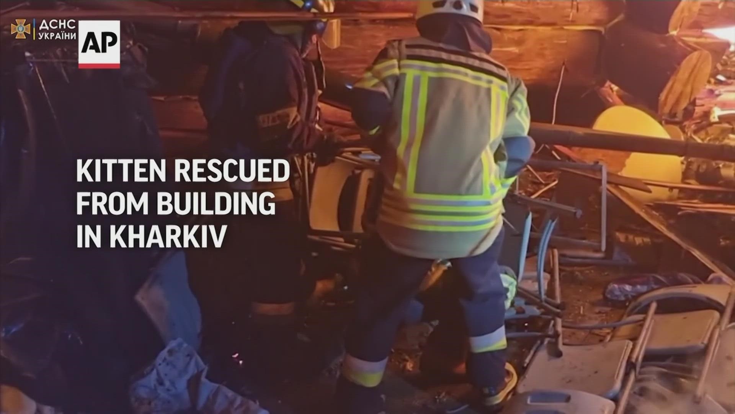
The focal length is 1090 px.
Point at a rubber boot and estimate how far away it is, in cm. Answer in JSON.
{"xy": [500, 393], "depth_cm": 445.4}
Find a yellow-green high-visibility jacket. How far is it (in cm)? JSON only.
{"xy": [445, 146], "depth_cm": 409.8}
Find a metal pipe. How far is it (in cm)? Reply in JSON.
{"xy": [603, 208], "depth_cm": 455.9}
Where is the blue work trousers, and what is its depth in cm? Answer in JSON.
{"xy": [405, 283], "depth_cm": 423.4}
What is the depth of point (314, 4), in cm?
436.7
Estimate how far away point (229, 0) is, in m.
4.377
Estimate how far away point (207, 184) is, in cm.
435.6
